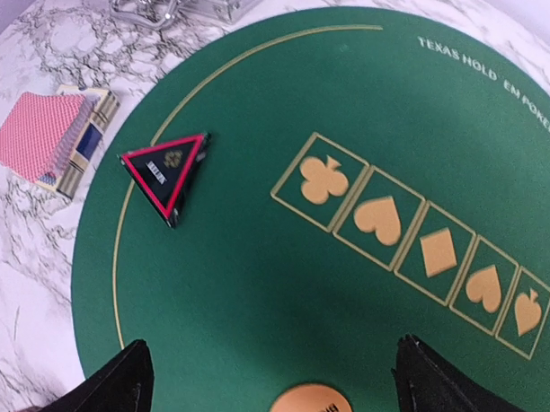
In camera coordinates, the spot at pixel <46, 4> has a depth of 311mm.
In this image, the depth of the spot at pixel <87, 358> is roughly 162mm.
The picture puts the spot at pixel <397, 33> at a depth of 245mm.
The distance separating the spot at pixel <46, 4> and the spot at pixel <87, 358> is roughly 492mm.
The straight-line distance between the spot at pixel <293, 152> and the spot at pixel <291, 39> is 113mm.
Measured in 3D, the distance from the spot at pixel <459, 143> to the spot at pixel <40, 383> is 364mm.
